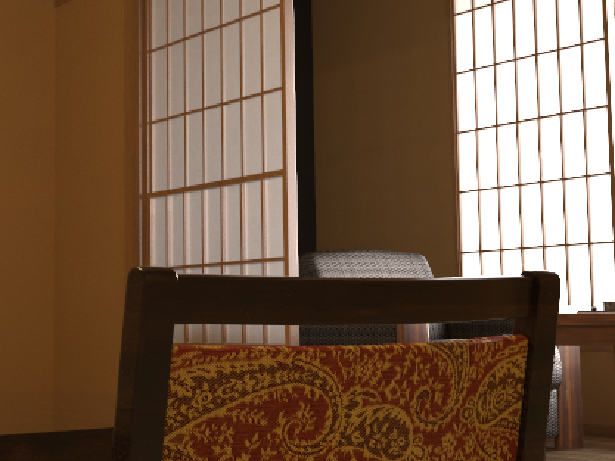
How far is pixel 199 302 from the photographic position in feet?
3.56

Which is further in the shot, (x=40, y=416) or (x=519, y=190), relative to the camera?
(x=519, y=190)

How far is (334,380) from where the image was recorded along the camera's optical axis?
3.77 feet

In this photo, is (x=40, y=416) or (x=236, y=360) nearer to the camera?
(x=236, y=360)

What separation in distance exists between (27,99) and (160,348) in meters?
4.97

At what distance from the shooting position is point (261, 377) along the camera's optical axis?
3.66ft

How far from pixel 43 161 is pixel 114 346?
101 cm

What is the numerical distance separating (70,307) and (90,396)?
3232mm

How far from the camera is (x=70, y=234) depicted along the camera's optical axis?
227 inches

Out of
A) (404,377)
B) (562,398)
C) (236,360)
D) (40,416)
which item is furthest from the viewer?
(562,398)

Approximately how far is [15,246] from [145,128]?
3.10ft

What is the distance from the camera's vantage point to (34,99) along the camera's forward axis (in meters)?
5.87

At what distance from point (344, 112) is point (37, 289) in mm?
2001

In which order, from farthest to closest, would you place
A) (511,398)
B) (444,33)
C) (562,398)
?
(444,33) → (562,398) → (511,398)

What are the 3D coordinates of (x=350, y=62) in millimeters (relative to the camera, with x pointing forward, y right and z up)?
(6916, 227, 894)

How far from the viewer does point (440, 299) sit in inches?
47.8

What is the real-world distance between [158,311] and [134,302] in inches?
0.8

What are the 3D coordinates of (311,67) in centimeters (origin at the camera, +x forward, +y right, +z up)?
(718, 2, 90)

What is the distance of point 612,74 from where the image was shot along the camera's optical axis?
5.47 metres

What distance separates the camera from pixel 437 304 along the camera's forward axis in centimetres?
121

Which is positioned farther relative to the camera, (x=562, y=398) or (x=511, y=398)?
(x=562, y=398)

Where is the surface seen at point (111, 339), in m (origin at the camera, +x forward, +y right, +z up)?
(5.41, -0.81, -0.45)

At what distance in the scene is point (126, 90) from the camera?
17.6 feet
